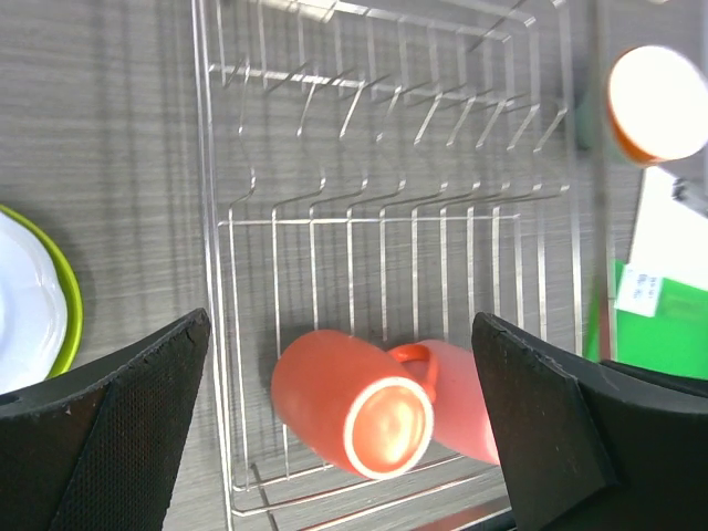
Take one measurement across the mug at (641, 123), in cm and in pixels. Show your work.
Real size ≈ 12.1 cm
Edge pixels: (641, 47), (641, 165)
Size in pixels = 165 − 47 = 118 px
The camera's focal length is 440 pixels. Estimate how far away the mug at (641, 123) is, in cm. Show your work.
Depth = focal length × real size / size in pixels = 440 × 12.1 / 118 = 45.1 cm
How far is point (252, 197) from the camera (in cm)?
33.6
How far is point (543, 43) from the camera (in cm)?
46.3
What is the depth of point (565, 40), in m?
0.477
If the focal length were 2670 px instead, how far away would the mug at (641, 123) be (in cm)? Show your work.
Depth = focal length × real size / size in pixels = 2670 × 12.1 / 118 = 273.8 cm
